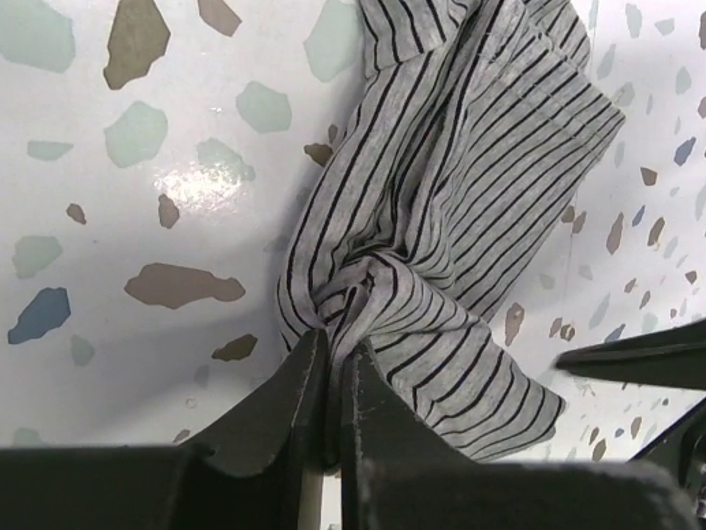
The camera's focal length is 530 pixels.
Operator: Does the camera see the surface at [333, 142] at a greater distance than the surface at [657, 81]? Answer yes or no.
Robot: no
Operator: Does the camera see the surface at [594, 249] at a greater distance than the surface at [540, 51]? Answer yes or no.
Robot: yes
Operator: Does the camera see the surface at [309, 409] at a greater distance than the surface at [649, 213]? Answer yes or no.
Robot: no
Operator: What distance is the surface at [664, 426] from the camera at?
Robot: 38.2 cm
